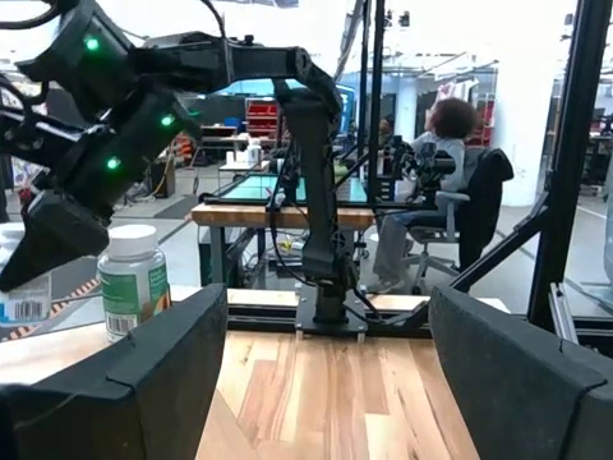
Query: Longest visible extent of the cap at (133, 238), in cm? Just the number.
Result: 4.4
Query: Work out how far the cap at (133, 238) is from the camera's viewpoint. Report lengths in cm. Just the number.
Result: 37.9
